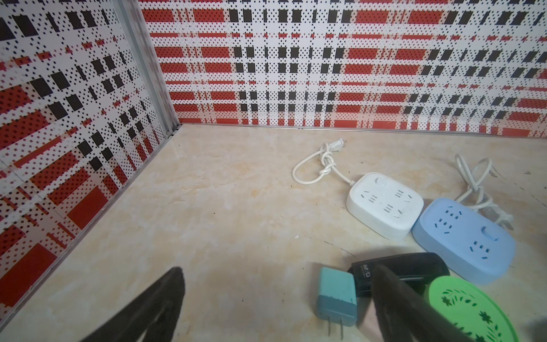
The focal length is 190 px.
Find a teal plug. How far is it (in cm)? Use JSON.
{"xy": [337, 301], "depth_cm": 20.7}
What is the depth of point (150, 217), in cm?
31.9
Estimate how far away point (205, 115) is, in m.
0.582
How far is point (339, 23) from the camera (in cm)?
43.5
